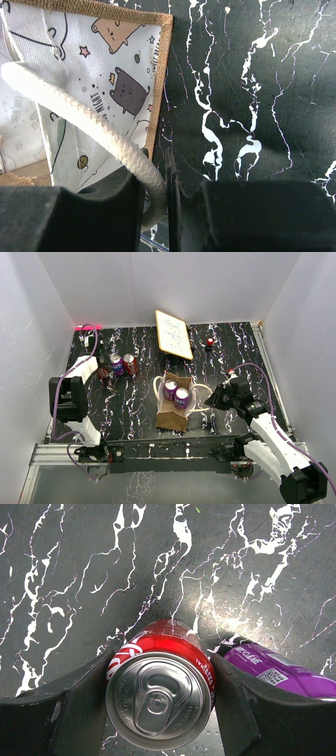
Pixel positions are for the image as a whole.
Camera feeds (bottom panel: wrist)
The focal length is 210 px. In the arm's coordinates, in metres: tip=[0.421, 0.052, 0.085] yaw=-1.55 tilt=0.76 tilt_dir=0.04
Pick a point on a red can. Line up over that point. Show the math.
Red can: at (160, 685)
Where the gripper would land: (161, 657)
Offset right in the picture ≈ 0.002 m
Offset up in the picture ≈ -0.002 m
Picture right, in the arm's axes = (cos(yaw), sin(yaw)) = (cos(-1.55), sin(-1.55)) = (0.021, -1.000)
Picture up, in the arm's axes = (-sin(yaw), cos(yaw)) = (1.000, 0.021)
Move = offset right × picture right + offset up × picture up = 0.002 × (0.021, -1.000) + (-0.002) × (1.000, 0.021) = (-0.002, -0.002) m
New position = tip + move = (0.421, 0.052) + (-0.002, -0.002) = (0.419, 0.050) m
Length of the move = √((-0.002)² + (-0.002)²) = 0.003 m
Lined up already (within 0.02 m)? 0.003 < 0.02, so yes
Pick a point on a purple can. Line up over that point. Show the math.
Purple can: at (294, 678)
Where the gripper would land: (161, 657)
Offset right in the picture ≈ 0.078 m
Offset up in the picture ≈ -0.004 m
Picture right, in the arm's axes = (cos(yaw), sin(yaw)) = (cos(-1.55), sin(-1.55)) = (0.021, -1.000)
Picture up, in the arm's axes = (-sin(yaw), cos(yaw)) = (1.000, 0.021)
Move = offset right × picture right + offset up × picture up = 0.078 × (0.021, -1.000) + (-0.004) × (1.000, 0.021) = (-0.002, -0.078) m
New position = tip + move = (0.421, 0.052) + (-0.002, -0.078) = (0.419, -0.026) m
Length of the move = √((-0.002)² + (-0.078)²) = 0.078 m
Lined up already (within 0.02 m)? 0.078 ≥ 0.02, so no
